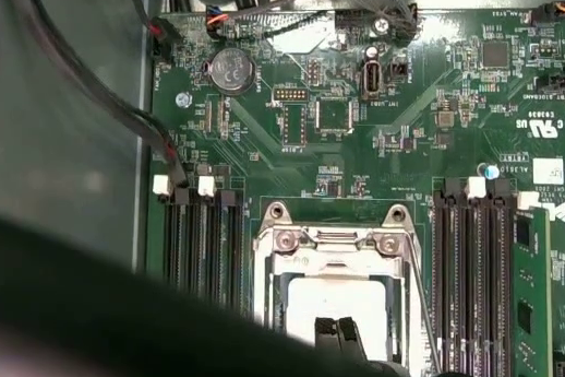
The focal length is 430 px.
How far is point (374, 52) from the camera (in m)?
0.19
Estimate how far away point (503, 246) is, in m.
0.19
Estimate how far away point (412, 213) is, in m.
0.20
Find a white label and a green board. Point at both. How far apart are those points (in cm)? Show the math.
White label: pixel (549, 171), depth ≈ 19.2 cm
Green board: pixel (466, 99), depth ≈ 19.8 cm
Offset across the image ≈ 4.8 cm
Depth offset = 19.8 - 19.2 = 0.6 cm
Straight-line distance = √(offset across the image² + depth offset²) = √(4.8² + 0.6²) = 4.8 cm
